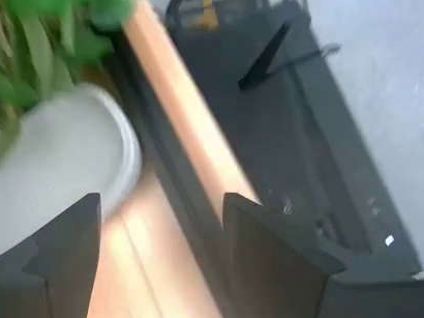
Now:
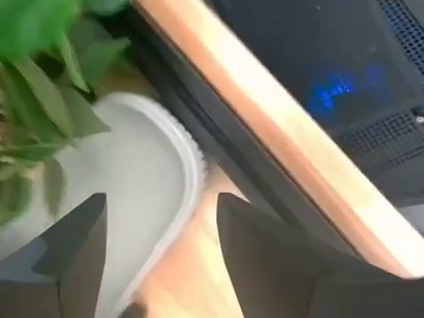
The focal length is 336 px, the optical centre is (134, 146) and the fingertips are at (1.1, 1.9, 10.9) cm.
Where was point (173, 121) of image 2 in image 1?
[126, 120]
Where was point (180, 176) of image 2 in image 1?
[116, 163]
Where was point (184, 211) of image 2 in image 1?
[113, 199]
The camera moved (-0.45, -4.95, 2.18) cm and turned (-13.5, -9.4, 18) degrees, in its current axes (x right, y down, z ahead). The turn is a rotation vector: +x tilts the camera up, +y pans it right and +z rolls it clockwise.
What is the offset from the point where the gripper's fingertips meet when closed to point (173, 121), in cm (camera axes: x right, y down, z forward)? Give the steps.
Match in image 1: (126, 120)
Lens distortion: small
Without the rotation = (126, 120) rotated by (13.5, 9.4, -18) degrees = (161, 33)
Shift in y = 33 - 121 = -88 px
Pixels from centre = 33 - 146 = -113 px
Depth = (focal length · move down - pixels from centre · move ahead) / shift = (336 · (-4.95) - (-113) · 2.18) / (-88) = (-1663.2 - (-246.34)) / (-88) = -1416.86 / (-88) = 16.1 cm
Right of the camera = (x - centre x) · depth / focal length = (173 - 134) · 16.1 / 336 = 1.9 cm
Down from the camera = (y - centre y) · depth / focal length = (121 - 146) · 16.1 / 336 = -1.2 cm
Offset = (right, down, depth) - fingertips = (1.9, -1.2, 16.1) - (1.1, 1.9, 10.9) = (0.8, -3.1, 5.2) cm
Between the fingers? no
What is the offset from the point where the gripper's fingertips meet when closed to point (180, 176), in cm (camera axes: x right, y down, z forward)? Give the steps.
Match in image 1: (116, 163)
Lens distortion: small
Without the rotation = (116, 163) rotated by (13.5, 9.4, -18) degrees = (164, 80)
Shift in y = 80 - 176 = -96 px
Pixels from centre = 80 - 146 = -66 px
Depth = (focal length · move down - pixels from centre · move ahead) / shift = (336 · (-4.95) - (-66) · 2.18) / (-96) = (-1663.2 - (-143.88)) / (-96) = -1519.32 / (-96) = 15.8 cm
Right of the camera = (x - centre x) · depth / focal length = (180 - 134) · 15.8 / 336 = 2.2 cm
Down from the camera = (y - centre y) · depth / focal length = (176 - 146) · 15.8 / 336 = 1.4 cm
Offset = (right, down, depth) - fingertips = (2.2, 1.4, 15.8) - (1.1, 1.9, 10.9) = (1.1, -0.5, 4.9) cm
Between the fingers? no
